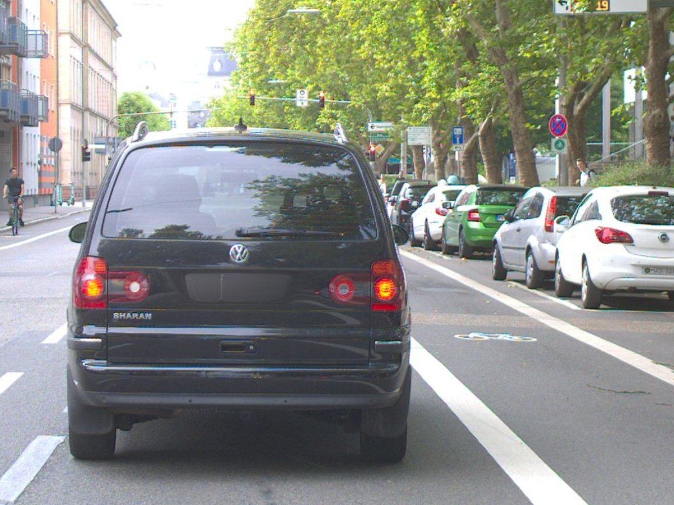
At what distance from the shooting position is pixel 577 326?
74.5 feet

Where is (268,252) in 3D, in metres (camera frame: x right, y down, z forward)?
(-0.32, 0.00, 10.38)

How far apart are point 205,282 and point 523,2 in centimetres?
5740

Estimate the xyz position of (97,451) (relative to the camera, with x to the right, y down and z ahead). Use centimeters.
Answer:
(-117, 96, 1076)

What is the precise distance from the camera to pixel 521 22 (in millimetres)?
66997

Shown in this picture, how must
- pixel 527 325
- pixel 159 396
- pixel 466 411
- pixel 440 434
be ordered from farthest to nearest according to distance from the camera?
pixel 527 325, pixel 466 411, pixel 440 434, pixel 159 396

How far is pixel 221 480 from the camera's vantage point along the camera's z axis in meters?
10.9

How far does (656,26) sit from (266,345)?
3903cm

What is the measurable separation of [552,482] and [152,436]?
2028 millimetres

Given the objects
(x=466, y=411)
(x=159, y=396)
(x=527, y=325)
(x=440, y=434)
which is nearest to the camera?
(x=159, y=396)

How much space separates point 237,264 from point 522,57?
57.6 meters

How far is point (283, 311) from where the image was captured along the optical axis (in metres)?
10.3

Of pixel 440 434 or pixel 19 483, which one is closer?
pixel 19 483

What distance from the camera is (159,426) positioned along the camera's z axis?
10.5 metres

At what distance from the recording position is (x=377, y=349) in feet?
34.2

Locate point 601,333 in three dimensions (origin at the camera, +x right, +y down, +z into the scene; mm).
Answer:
(2596, 790, 21863)

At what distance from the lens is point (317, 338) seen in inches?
407

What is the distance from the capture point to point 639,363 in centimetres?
1850

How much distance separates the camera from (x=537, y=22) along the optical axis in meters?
62.6

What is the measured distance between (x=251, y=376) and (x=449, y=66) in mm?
69629

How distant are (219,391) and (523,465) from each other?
2266mm
